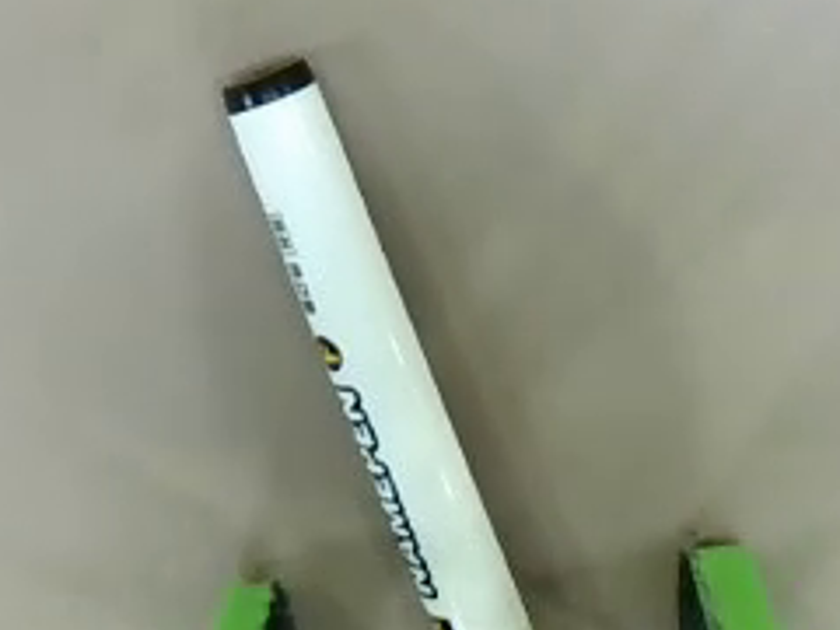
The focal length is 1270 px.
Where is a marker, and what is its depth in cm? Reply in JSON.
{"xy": [278, 117], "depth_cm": 13.1}
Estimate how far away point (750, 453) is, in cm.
14.7
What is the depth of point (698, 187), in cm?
13.7
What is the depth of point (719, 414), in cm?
14.6
